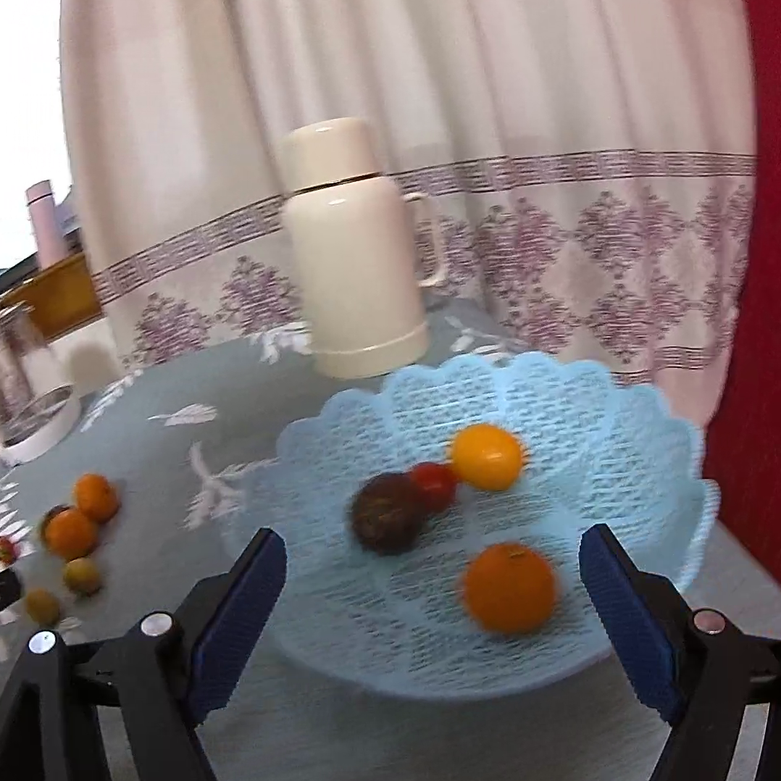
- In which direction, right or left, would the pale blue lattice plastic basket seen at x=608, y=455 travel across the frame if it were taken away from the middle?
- right
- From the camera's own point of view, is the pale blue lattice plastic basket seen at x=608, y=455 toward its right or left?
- right
